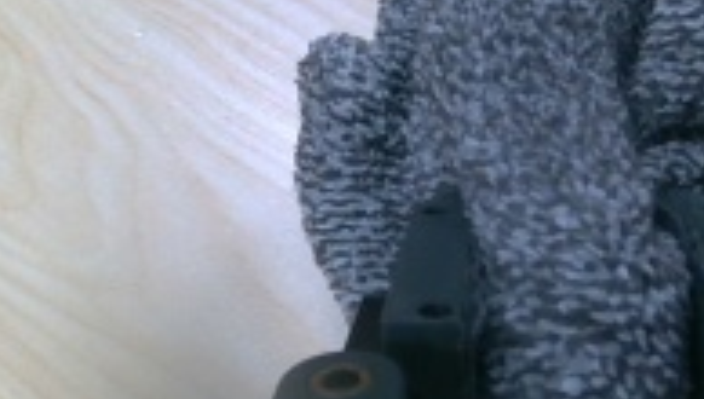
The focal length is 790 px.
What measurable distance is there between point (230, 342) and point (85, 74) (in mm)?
83

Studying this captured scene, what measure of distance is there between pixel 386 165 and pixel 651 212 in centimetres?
5.4

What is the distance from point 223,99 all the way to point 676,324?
0.129 meters

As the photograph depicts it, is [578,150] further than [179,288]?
No

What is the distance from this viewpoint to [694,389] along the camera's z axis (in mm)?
76

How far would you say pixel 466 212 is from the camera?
95mm

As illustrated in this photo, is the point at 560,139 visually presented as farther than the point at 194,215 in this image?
No

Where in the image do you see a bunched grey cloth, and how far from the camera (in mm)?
[604, 81], 96 mm

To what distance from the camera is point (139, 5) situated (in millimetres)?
207

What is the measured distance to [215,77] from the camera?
0.619 feet

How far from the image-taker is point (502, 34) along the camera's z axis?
0.104 metres

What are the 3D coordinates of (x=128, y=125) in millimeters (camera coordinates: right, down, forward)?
(-49, -17, 191)

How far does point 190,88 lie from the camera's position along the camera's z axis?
7.48 inches

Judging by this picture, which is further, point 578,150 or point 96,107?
point 96,107

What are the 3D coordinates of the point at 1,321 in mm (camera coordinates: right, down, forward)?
(-71, 25, 179)

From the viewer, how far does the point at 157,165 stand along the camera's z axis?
0.601 ft

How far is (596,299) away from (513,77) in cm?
3.4

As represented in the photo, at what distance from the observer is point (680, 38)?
102 mm
